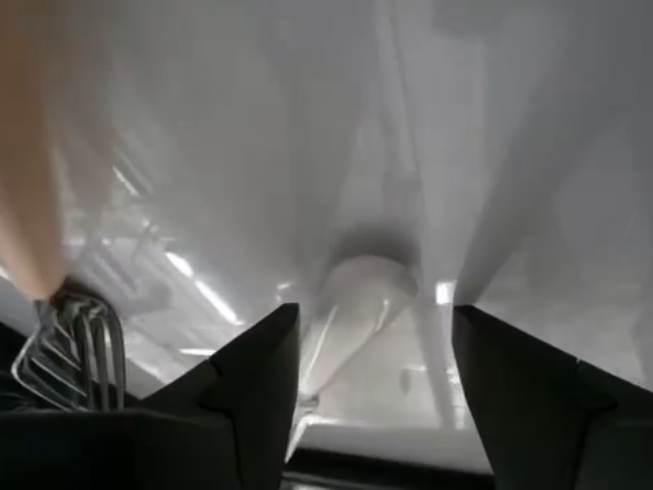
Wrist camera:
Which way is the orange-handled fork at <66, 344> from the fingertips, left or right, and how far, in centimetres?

10.5 centimetres left or so.

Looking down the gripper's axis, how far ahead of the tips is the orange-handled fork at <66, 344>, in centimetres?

3.7 centimetres ahead.

